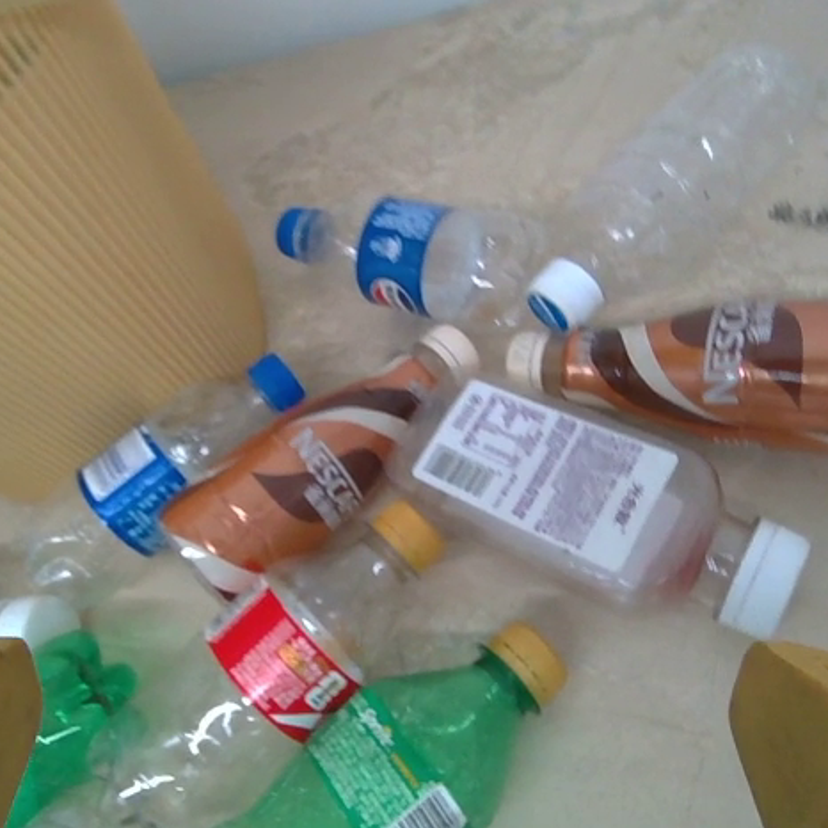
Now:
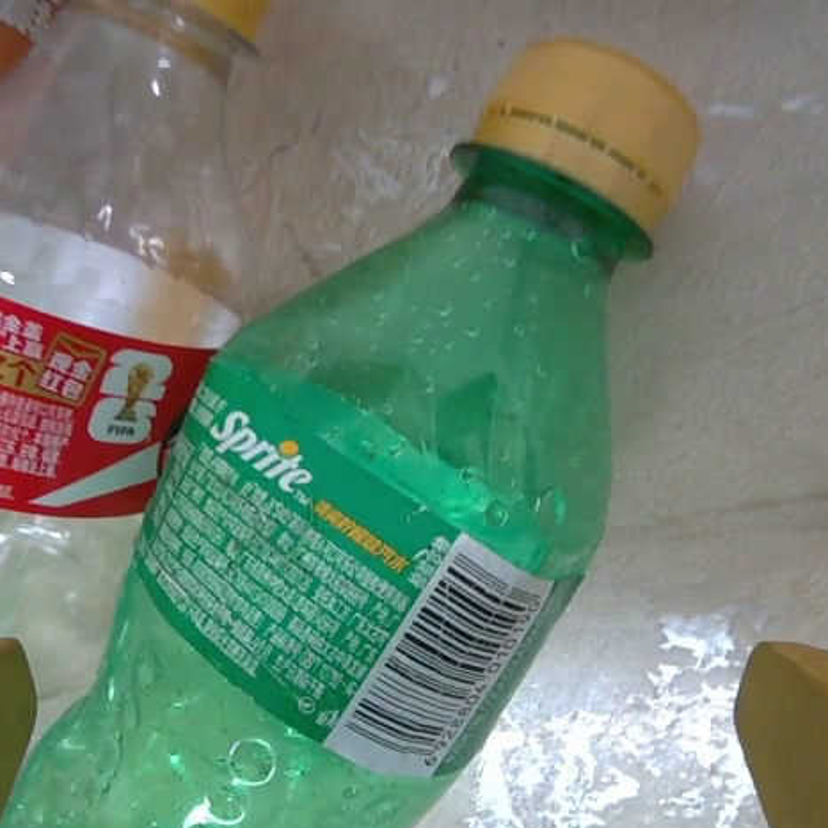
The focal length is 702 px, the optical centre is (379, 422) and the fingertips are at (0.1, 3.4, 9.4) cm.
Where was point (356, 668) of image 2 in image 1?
[387, 820]
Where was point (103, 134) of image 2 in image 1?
[350, 585]
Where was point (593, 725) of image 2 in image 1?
out of view
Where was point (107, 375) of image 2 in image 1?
[324, 678]
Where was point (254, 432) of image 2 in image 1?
[376, 719]
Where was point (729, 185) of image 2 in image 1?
[580, 699]
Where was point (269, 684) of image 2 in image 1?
[353, 814]
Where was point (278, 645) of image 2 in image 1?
[361, 800]
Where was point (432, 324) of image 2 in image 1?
[451, 704]
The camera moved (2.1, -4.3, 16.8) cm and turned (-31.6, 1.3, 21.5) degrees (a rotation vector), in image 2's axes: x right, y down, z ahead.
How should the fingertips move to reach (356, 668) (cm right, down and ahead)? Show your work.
Match in image 1: (387, 820)
Lens distortion: small
With the camera's turn undone = (387, 820) rotated by (31.6, -1.3, -21.5) degrees = (430, 382)
Shift in y = 382 - 668 = -286 px
Pixels from centre = 382 - 422 = -40 px
Depth = (focal length · move down - pixels from centre · move ahead) / shift = (702 · (-4.3) - (-40) · 16.8) / (-286) = (-3018.6 - (-672)) / (-286) = -2346.6 / (-286) = 8.2 cm
Right of the camera = (x - centre x) · depth / focal length = (356 - 379) · 8.2 / 702 = -0.3 cm
Down from the camera = (y - centre y) · depth / focal length = (668 - 422) · 8.2 / 702 = 2.9 cm
Offset = (right, down, depth) - fingertips = (-0.3, 2.9, 8.2) - (0.1, 3.4, 9.4) = (-0.4, -0.5, -1.2) cm
Between the fingers? yes
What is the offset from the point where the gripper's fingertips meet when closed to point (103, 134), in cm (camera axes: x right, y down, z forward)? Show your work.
Match in image 1: (350, 585)
Lens distortion: small
With the camera's turn undone = (350, 585) rotated by (31.6, -1.3, -21.5) degrees = (322, 199)
Shift in x = 322 - 103 = 219 px
Pixels from centre = 322 - 379 = -57 px
Depth = (focal length · move right - pixels from centre · move ahead) / shift = (702 · 2.1 - (-57) · 16.8) / 219 = (1474.2 - (-957.6)) / 219 = 2431.8 / 219 = 11.1 cm
Right of the camera = (x - centre x) · depth / focal length = (103 - 379) · 11.1 / 702 = -4.4 cm
Down from the camera = (y - centre y) · depth / focal length = (134 - 422) · 11.1 / 702 = -4.6 cm
Offset = (right, down, depth) - fingertips = (-4.4, -4.6, 11.1) - (0.1, 3.4, 9.4) = (-4.5, -8.0, 1.7) cm
Between the fingers? no
